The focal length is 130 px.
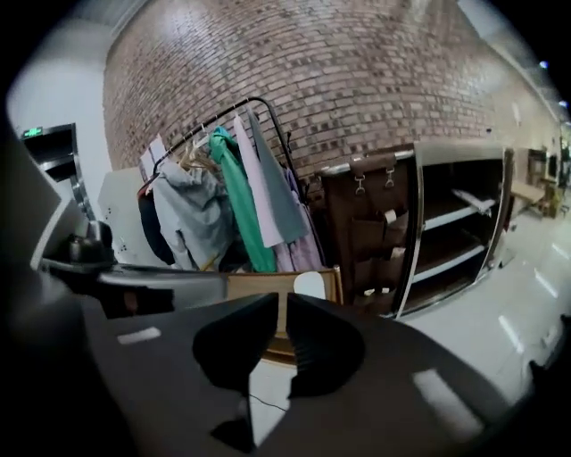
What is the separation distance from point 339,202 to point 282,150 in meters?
0.585

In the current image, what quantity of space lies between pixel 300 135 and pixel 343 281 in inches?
34.58

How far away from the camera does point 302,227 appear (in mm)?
498

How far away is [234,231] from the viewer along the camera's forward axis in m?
1.098

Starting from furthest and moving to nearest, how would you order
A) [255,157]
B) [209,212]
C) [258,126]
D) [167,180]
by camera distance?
1. [209,212]
2. [167,180]
3. [255,157]
4. [258,126]

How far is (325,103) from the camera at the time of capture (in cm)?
64.0

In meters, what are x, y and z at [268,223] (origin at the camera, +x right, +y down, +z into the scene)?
(-0.067, -0.015, 0.532)

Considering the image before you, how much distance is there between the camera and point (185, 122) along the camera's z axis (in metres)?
0.764

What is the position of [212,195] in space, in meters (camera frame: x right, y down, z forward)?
(-0.513, -0.228, 0.868)

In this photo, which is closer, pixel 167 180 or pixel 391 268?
pixel 391 268

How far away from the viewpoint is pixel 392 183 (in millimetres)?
360

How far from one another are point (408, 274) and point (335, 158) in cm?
76.7

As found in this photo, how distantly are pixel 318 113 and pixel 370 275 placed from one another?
946 mm

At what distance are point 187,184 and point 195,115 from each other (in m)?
0.604

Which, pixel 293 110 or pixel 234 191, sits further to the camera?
pixel 293 110

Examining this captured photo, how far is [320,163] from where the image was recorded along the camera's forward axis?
0.809 meters

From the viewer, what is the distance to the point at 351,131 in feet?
2.267

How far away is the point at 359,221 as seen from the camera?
1.328ft

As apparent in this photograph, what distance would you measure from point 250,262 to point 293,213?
0.852 meters

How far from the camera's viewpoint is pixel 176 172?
0.626m

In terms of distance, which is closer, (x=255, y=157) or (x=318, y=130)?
(x=255, y=157)

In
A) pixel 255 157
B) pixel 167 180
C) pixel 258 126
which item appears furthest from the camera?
pixel 167 180

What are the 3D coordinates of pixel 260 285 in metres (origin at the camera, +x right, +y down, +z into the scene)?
(-0.119, 0.279, 0.614)
